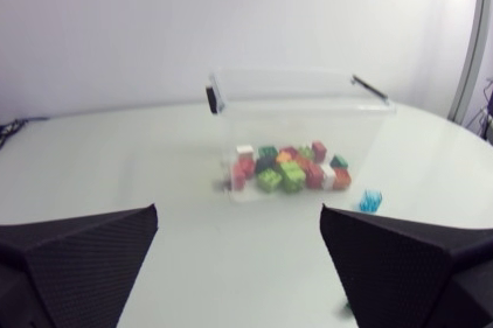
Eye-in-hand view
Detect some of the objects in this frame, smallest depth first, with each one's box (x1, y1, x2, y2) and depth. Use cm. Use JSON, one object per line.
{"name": "clear plastic box", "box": [208, 69, 395, 202], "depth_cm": 35.8}
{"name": "white cube", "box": [236, 145, 254, 160], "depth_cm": 36.7}
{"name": "red cube", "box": [238, 159, 255, 180], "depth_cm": 38.6}
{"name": "red cube", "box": [312, 141, 327, 163], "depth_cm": 38.9}
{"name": "red cube", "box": [231, 162, 246, 191], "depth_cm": 40.3}
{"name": "green cube", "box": [257, 169, 283, 193], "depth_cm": 41.2}
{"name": "green cube", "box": [279, 161, 306, 193], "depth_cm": 42.0}
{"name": "red cube", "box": [305, 163, 324, 189], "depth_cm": 42.6}
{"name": "white cube", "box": [320, 163, 336, 190], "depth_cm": 43.3}
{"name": "red cube", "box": [333, 168, 352, 190], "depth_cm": 44.5}

